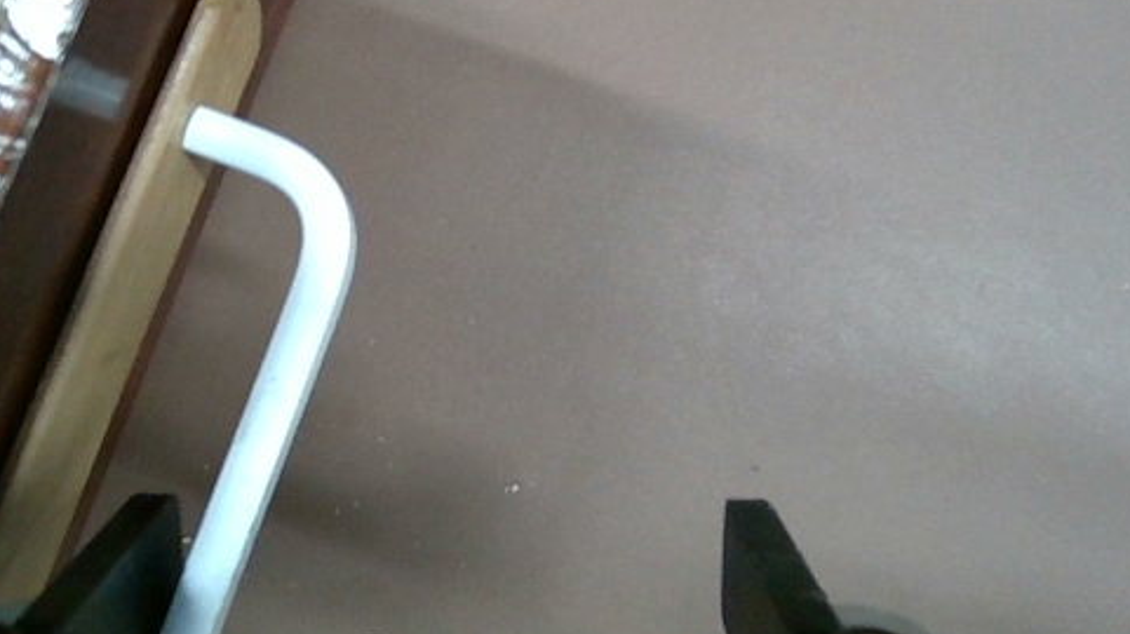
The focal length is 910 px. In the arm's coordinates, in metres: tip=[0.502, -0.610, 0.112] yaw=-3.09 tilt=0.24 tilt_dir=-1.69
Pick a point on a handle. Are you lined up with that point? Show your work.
Handle: pixel (283, 336)
Where the gripper would land: (466, 457)
Gap right in the picture ~ -0.024 m
Gap up in the picture ~ 0.038 m
Picture right, in the arm's axes = (cos(yaw), sin(yaw)) = (cos(-3.09), sin(-3.09)) = (-0.999, -0.052)
Picture up, in the arm's axes = (-sin(yaw), cos(yaw)) = (0.052, -0.999)
Move = gap right * picture right + gap up * picture up = -0.024 * (-0.999, -0.052) + 0.038 * (0.052, -0.999) = (0.026, -0.037) m
New position = tip + move = (0.502, -0.610) + (0.026, -0.037) = (0.528, -0.647) m
Distance to move = sqrt(0.026**2 + (-0.037)**2) = 0.045 m
Lined up (within 0.02 m)? 0.045 >= 0.02, so no
